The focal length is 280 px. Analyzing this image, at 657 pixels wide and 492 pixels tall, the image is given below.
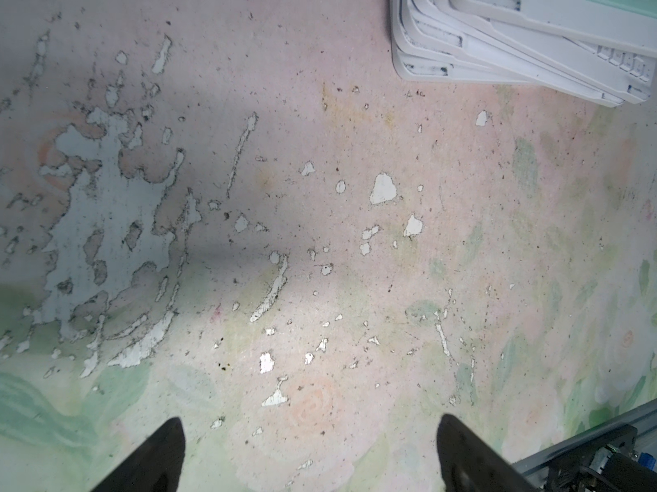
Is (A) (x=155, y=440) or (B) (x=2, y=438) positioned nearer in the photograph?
(A) (x=155, y=440)

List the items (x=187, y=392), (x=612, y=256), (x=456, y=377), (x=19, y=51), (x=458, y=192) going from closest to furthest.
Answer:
(x=19, y=51) → (x=187, y=392) → (x=458, y=192) → (x=456, y=377) → (x=612, y=256)

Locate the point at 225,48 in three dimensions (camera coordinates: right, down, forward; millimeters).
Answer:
(-49, -88, 132)

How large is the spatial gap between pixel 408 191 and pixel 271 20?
0.390 feet

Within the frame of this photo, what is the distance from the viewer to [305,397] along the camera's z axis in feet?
0.57

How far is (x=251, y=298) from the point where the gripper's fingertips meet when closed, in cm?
7.4

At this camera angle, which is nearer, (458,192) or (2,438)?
(2,438)

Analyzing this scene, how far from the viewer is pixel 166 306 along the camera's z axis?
0.13 meters

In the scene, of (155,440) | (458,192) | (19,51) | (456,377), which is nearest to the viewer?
(155,440)

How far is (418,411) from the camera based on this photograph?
220mm

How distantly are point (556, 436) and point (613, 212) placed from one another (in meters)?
0.24

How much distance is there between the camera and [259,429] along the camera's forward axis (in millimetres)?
163

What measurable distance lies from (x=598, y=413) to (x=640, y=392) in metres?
0.12

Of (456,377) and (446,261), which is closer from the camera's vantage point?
(446,261)

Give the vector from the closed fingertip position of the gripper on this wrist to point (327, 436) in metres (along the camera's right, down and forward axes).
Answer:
(0.004, 0.069, 0.092)

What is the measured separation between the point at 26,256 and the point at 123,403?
0.08 m

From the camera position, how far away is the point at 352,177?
0.17 metres

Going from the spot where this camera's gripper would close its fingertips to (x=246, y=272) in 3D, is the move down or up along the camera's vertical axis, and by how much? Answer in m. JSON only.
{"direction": "up", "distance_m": 0.040}

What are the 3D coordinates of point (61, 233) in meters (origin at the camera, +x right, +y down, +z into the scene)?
(-0.114, -0.005, 0.112)

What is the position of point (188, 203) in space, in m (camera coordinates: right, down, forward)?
(-0.069, -0.019, 0.132)

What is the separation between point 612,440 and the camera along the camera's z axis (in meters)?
0.37

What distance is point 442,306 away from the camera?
8.53 inches

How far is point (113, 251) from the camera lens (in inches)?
4.75

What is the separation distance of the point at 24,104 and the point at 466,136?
24.1 cm

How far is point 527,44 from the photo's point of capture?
18.4cm

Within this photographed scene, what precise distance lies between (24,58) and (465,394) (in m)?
0.33

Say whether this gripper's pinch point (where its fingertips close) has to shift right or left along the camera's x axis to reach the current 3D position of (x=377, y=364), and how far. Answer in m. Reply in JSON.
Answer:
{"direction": "right", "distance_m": 0.040}
